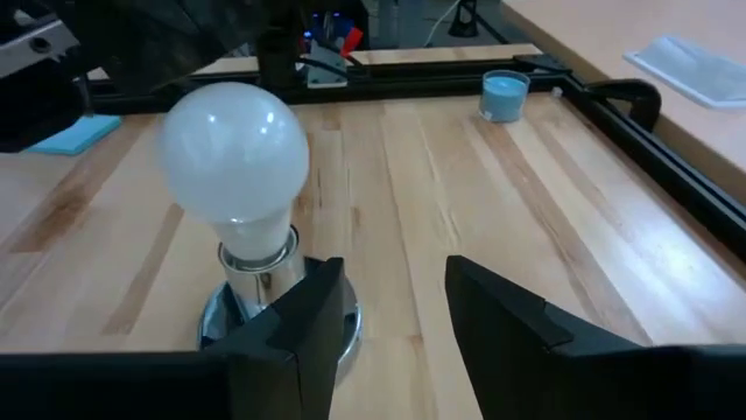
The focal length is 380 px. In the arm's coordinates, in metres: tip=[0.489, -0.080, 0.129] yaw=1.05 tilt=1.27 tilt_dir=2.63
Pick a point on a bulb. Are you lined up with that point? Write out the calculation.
Bulb: pixel (231, 139)
Where the gripper would land if lowered vertically: below the image
Error right in the image ≈ -0.060 m
Error up in the image ≈ 0.047 m
Image right, in the arm's axes = (cos(yaw), sin(yaw)) = (cos(1.05), sin(1.05)) = (0.498, 0.867)
Image up, in the arm's axes = (-sin(yaw), cos(yaw)) = (-0.867, 0.498)
Move = error right × image right + error up × image up = -0.060 × (0.498, 0.867) + 0.047 × (-0.867, 0.498) = (-0.071, -0.029) m
New position = tip + move = (0.489, -0.080) + (-0.071, -0.029) = (0.418, -0.109) m
Length of the move = √((-0.071)² + (-0.029)²) = 0.077 m
Lined up (within 0.02 m)? 0.077 ≥ 0.02, so no
